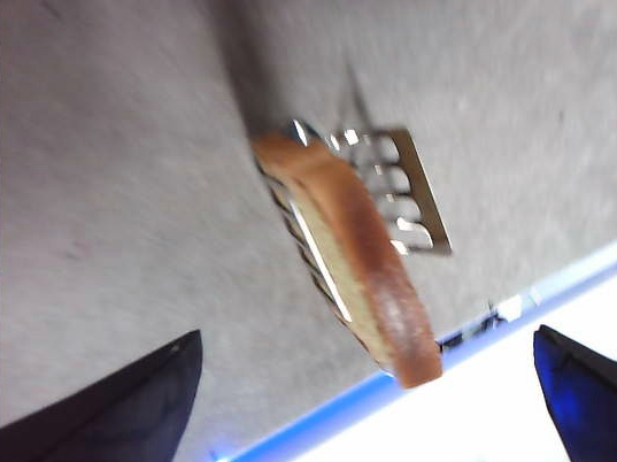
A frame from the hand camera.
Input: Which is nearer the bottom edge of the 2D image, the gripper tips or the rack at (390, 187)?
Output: The gripper tips.
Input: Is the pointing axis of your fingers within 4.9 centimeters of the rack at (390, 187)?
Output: Yes.
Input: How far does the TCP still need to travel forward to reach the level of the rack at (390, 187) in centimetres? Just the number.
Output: 23.0
